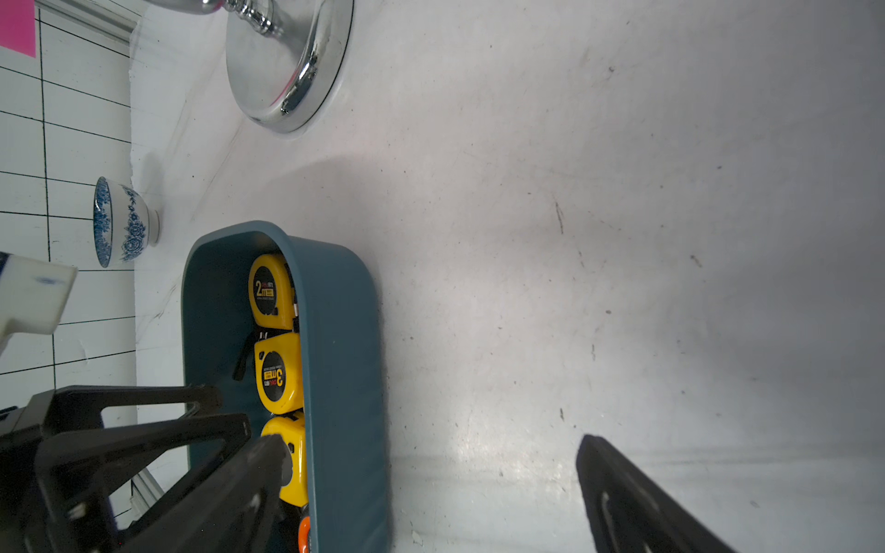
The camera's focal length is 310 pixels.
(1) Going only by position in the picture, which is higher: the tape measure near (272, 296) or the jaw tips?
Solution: The tape measure near (272, 296).
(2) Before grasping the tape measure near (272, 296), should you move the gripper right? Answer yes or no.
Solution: no
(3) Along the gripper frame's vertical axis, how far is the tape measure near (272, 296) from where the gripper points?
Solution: Down 3.1 cm.
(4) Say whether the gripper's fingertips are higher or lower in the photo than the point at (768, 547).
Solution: Higher.
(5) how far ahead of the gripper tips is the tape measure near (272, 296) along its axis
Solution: Approx. 14.3 cm.
